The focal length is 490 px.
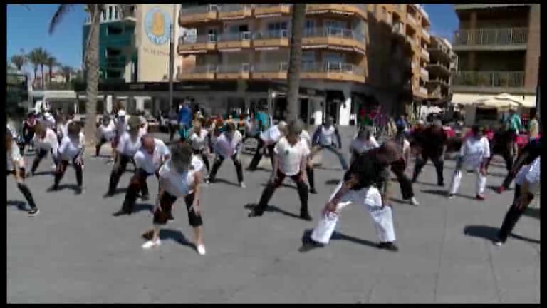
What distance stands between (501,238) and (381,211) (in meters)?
1.36

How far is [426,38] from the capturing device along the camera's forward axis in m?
4.96

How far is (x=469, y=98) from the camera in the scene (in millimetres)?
3566

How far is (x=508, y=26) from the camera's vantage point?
381 centimetres

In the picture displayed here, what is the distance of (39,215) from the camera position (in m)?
5.79

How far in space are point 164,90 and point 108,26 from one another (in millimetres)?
718

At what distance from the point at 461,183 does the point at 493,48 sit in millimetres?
4798

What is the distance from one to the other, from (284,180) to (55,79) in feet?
10.5

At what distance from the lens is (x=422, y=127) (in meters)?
4.77

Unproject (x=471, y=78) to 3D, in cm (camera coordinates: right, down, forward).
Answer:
(151, -58, 375)

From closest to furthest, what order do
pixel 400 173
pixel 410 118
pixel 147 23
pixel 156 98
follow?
pixel 147 23 < pixel 410 118 < pixel 156 98 < pixel 400 173

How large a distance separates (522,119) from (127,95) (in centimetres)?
328

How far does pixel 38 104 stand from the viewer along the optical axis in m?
3.98

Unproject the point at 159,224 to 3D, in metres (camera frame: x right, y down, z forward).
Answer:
(-1.11, 0.69, 4.81)

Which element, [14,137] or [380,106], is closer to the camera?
[14,137]

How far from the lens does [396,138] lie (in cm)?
461

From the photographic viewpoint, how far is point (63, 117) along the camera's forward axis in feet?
15.5

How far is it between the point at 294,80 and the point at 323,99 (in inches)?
95.5

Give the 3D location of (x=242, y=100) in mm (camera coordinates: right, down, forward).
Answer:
(-245, -420, 3912)

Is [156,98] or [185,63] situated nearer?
[156,98]

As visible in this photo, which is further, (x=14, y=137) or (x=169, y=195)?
(x=169, y=195)

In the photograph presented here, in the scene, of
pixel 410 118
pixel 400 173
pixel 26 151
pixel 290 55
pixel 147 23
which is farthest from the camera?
pixel 290 55

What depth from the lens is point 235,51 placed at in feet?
54.9
